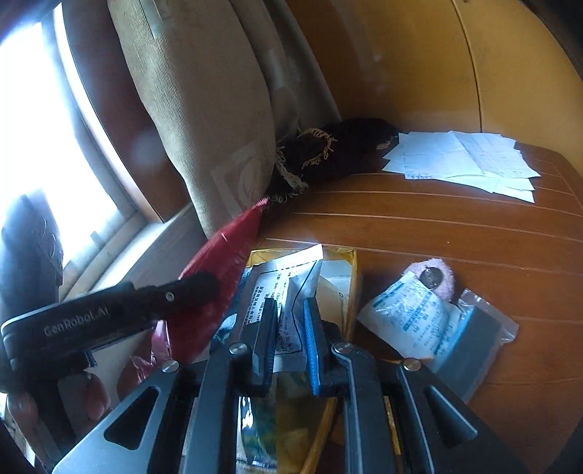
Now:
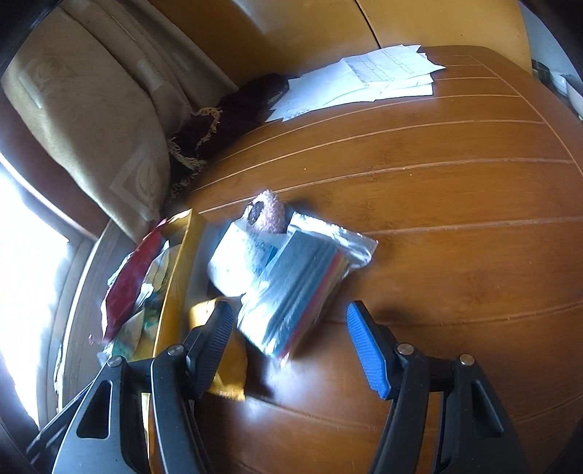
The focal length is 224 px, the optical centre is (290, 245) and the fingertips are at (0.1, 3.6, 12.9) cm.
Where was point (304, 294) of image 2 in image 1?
[485, 364]
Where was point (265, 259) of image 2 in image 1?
[444, 325]
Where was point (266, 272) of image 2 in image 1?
[450, 339]
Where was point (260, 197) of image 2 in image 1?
[434, 263]
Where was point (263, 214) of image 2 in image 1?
[444, 283]
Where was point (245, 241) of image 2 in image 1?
[436, 305]
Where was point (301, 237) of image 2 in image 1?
[480, 313]
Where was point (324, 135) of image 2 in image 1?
[454, 212]
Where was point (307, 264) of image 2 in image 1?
[488, 339]
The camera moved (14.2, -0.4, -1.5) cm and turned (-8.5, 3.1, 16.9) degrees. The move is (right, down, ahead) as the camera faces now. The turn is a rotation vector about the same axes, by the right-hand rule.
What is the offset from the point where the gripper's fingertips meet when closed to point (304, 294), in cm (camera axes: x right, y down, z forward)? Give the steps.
Same point in image 1: (485, 364)
Lens distortion: too large to triangulate
Depth by eye ≈ 13.2 cm
Right of the camera = (x − centre x) × depth ÷ focal length = (304 − 290) × 13.2 ÷ 224 = 0.8 cm
Down from the camera = (y − centre y) × depth ÷ focal length = (294 − 245) × 13.2 ÷ 224 = 2.9 cm
Offset = (right, down, depth) − fingertips = (0.8, 2.9, 13.2) − (0.1, 3.6, 12.9) = (0.7, -0.7, 0.3) cm
Is that point where the fingertips would close? yes
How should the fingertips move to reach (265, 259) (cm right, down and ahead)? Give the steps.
Same point in image 1: (444, 325)
Lens distortion: too large to triangulate
Depth by eye ≈ 16.5 cm
Right of the camera = (x − centre x) × depth ÷ focal length = (265 − 290) × 16.5 ÷ 224 = -1.8 cm
Down from the camera = (y − centre y) × depth ÷ focal length = (259 − 245) × 16.5 ÷ 224 = 1.0 cm
Offset = (right, down, depth) − fingertips = (-1.8, 1.0, 16.5) − (0.1, 3.6, 12.9) = (-1.9, -2.6, 3.6) cm
Is that point where the fingertips would close? no
